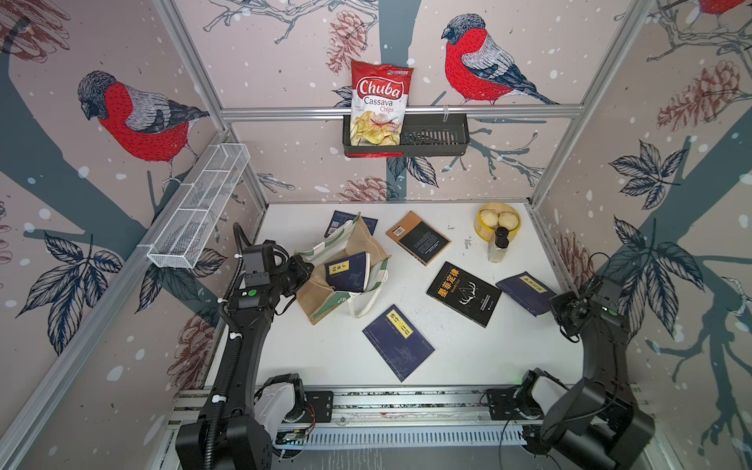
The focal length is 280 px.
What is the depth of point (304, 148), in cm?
108.3
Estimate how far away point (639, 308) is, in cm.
76.0
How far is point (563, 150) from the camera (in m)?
1.044
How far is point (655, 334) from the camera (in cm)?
71.0
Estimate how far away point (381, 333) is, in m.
0.870
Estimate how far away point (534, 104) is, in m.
0.949
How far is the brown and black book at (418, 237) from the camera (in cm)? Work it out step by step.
True span: about 22.0 cm
Endpoints: (397, 220), (440, 254)
Span in pixels = sqrt((440 - 397)^2 + (254 - 220)^2) = 55 px
Depth = focal length * true span / span in pixels = 280 * 22.0 / 55 = 112.0 cm
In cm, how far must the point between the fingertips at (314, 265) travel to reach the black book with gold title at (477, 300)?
53.0
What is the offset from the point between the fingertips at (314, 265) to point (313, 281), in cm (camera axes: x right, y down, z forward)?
1.1, 3.5, -4.8
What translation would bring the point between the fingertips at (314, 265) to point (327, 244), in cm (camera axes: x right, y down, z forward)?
3.6, -6.0, 0.5
